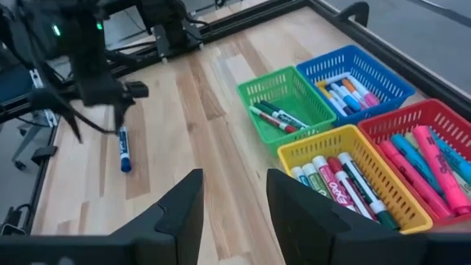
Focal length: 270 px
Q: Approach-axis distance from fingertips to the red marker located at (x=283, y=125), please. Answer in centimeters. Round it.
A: 33
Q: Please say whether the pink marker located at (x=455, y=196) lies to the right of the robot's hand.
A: yes
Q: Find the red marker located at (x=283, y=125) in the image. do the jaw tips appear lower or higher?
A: lower
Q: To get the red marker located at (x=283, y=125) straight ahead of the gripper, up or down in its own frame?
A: down
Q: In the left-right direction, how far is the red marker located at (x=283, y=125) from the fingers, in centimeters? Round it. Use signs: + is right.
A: 11
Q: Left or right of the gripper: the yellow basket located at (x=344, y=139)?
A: right
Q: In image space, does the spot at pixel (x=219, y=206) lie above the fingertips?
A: no
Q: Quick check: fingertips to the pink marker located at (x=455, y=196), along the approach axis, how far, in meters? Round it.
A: 0.16
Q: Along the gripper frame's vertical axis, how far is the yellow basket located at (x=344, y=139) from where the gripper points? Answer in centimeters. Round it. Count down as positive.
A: 8
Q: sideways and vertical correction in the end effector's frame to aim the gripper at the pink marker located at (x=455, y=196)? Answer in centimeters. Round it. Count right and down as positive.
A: 26, 12
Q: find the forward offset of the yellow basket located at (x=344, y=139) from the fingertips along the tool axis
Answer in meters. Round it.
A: 0.25
